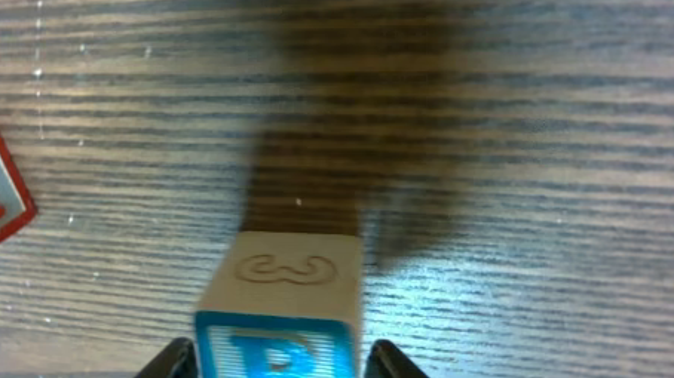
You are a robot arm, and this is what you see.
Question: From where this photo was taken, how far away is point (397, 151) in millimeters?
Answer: 101 mm

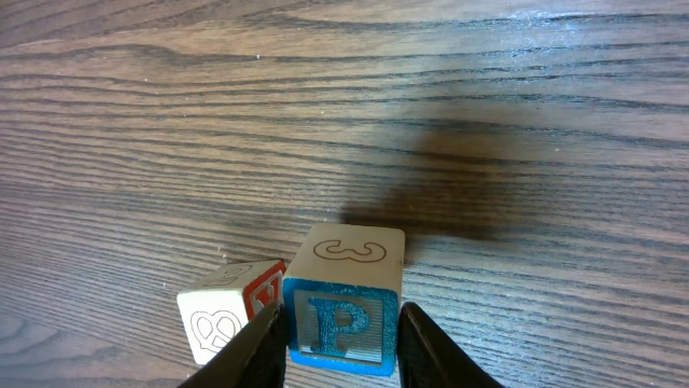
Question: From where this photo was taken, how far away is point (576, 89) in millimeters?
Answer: 100 mm

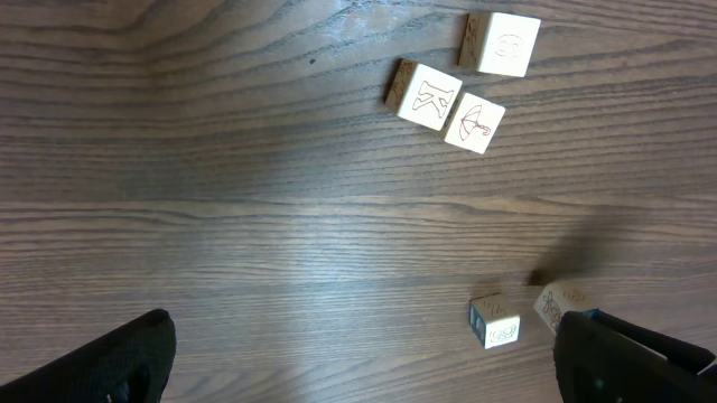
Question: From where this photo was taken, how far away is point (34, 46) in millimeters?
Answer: 181 mm

